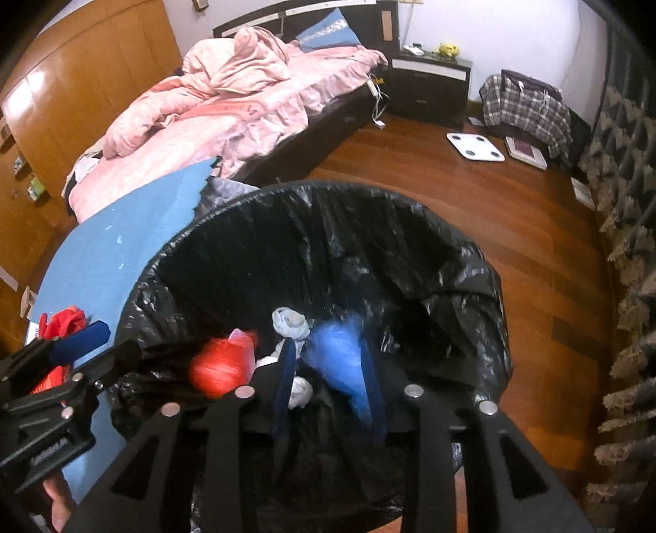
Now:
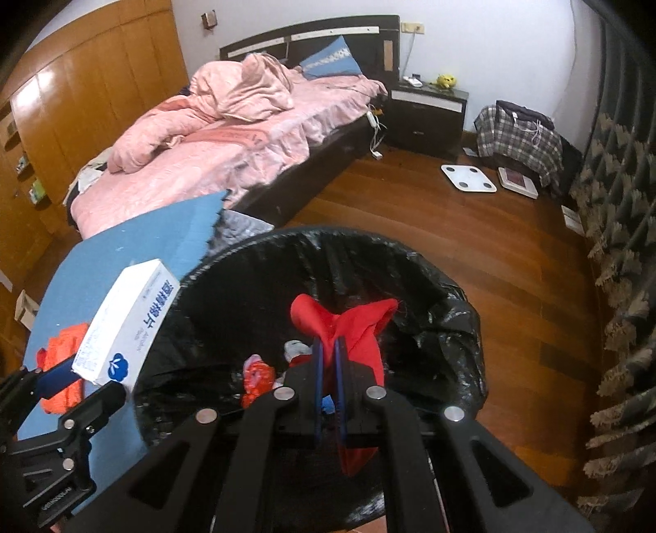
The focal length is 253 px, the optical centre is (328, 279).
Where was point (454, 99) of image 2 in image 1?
[458, 67]
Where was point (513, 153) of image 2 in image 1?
[521, 123]
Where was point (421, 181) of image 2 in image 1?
[426, 150]
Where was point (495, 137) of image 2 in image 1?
[501, 106]
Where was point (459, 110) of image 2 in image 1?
[463, 78]
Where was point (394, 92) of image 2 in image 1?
[395, 61]
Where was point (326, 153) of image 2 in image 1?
[326, 123]
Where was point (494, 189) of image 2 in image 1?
[502, 158]
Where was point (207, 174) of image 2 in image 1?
[201, 148]
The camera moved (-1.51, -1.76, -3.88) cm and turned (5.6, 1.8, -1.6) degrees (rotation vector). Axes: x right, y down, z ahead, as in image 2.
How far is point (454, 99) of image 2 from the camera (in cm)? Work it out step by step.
In image 1: (458, 67)
Lens distortion: too large to triangulate
Estimated depth: about 106.6 cm
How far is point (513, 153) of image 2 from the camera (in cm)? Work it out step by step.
In image 1: (521, 123)
Lens distortion: too large to triangulate
Estimated depth: about 115.1 cm
